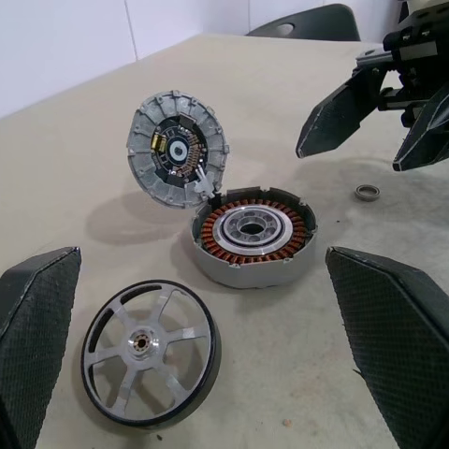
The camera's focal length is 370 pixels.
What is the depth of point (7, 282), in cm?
7.5
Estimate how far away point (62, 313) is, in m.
0.088
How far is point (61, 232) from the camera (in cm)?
33.4
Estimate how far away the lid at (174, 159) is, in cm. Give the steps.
Real size: about 8.4 cm
Opposite edges: (165, 204), (189, 96)
Size in the image = sqrt((189 - 165)^2 + (204 - 96)^2) = 111 px
Depth = focal length * real size / size in the image = 370 * 8.4 / 111 = 28.0 cm
